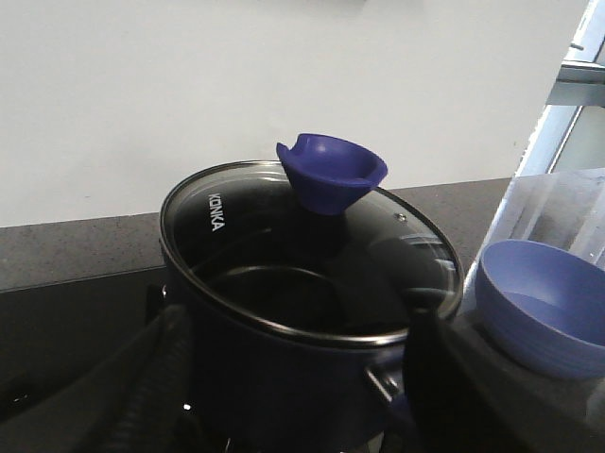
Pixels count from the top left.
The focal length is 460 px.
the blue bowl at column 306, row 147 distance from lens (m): 0.25
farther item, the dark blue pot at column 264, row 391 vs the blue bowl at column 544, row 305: blue bowl
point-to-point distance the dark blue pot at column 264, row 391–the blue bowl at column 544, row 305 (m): 0.37
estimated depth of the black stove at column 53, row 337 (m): 0.35
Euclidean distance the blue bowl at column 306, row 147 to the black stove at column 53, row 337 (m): 0.24
